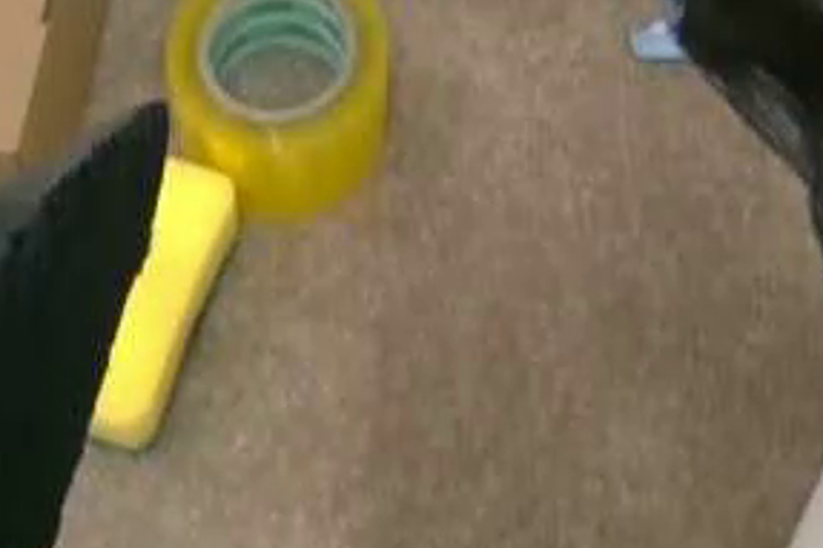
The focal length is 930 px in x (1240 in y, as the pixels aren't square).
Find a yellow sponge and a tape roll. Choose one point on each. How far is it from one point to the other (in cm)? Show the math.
Yellow sponge: at (193, 216), depth ≈ 45.7 cm
Tape roll: at (296, 147), depth ≈ 47.5 cm
Gap in the image plane ≈ 5.4 cm
Depth gap = 47.5 − 45.7 = 1.8 cm
Straight-line distance = √(gap in the image plane² + depth gap²) = √(5.4² + 1.8²) = 5.7 cm
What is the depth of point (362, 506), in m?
0.425
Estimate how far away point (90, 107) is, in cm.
53.1
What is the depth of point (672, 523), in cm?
42.9
